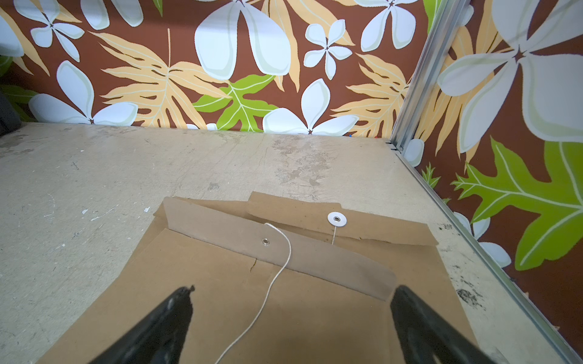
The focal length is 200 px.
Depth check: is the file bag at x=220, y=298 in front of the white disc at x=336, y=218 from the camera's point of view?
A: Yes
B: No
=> A
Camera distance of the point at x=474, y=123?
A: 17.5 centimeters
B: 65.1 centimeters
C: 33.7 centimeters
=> C
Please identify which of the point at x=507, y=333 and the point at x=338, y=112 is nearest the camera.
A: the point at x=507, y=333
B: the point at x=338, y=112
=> A
